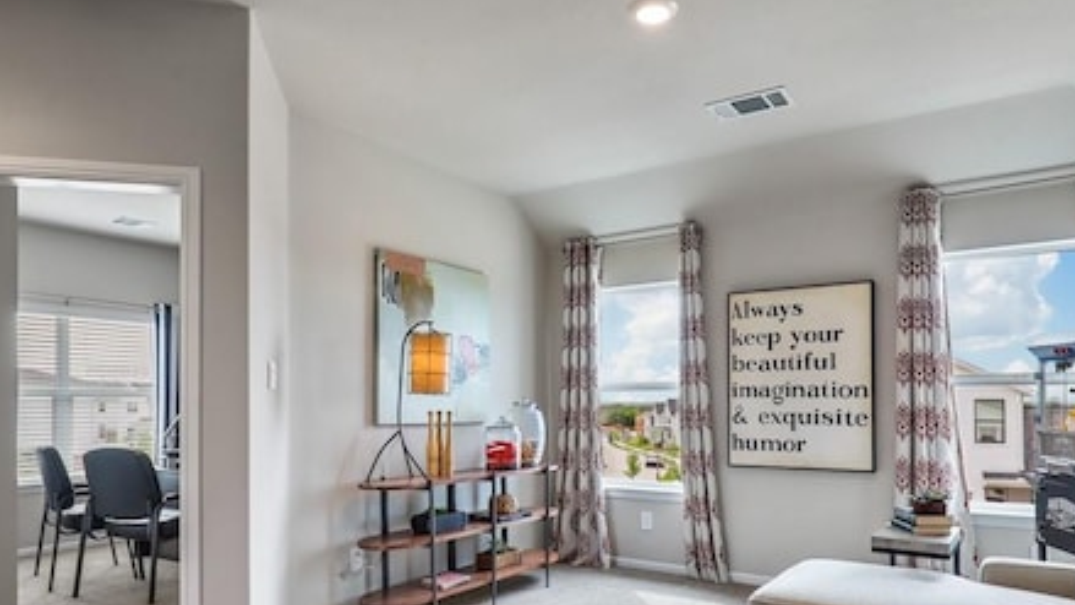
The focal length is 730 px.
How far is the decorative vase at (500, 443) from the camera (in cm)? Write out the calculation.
Opposite edges: (501, 416), (501, 470)
True span: about 32.4 cm
Span in the image = 470 - 416 = 54 px
Depth = focal length * true span / span in the image = 730 * 32.4 / 54 = 438.0 cm
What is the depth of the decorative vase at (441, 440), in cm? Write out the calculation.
Opposite edges: (439, 409), (439, 478)
True span: about 38.8 cm
Span in the image = 478 - 409 = 69 px
Depth = focal length * true span / span in the image = 730 * 38.8 / 69 = 410.5 cm
